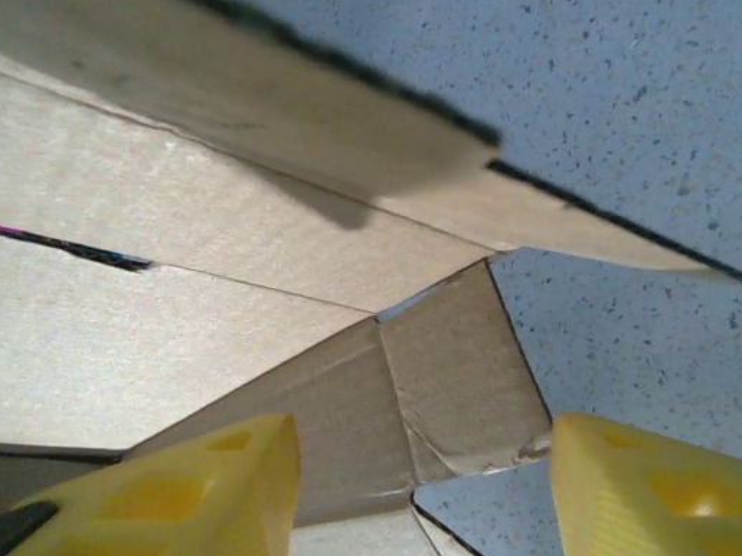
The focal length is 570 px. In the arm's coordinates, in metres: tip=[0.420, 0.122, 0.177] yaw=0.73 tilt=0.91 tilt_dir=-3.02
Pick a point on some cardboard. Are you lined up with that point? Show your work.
Cardboard: pixel (101, 133)
Going straight down, the gripper lands at: (509, 413)
Gap right in the picture ≈ -0.011 m
Gap up in the picture ≈ 0.048 m
Picture right, in the arm's axes = (cos(yaw), sin(yaw)) = (cos(0.73), sin(0.73)) = (0.745, 0.667)
Picture up, in the arm's axes = (-sin(yaw), cos(yaw)) = (-0.667, 0.745)
Move = gap right × picture right + gap up × picture up = -0.011 × (0.745, 0.667) + 0.048 × (-0.667, 0.745) = (-0.040, 0.028) m
New position = tip + move = (0.420, 0.122) + (-0.040, 0.028) = (0.380, 0.150) m
Distance to move = √((-0.040)² + 0.028²) = 0.049 m
Lined up (within 0.02 m)? 0.049 ≥ 0.02, so no
